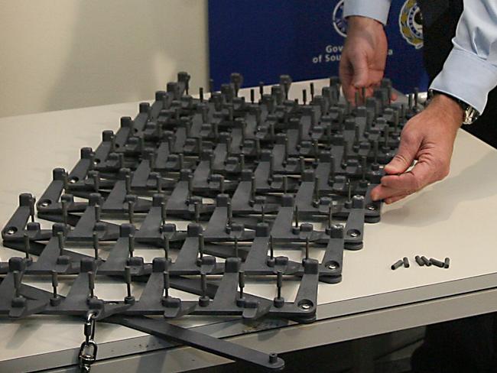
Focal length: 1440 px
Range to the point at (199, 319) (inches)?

~64.4 in

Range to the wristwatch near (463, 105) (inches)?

~76.2 in

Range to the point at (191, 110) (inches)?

~86.9 in

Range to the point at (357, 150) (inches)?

~79.2 in

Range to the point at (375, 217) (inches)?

~72.9 in

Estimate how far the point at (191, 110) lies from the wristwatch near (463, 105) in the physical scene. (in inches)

~18.3 in

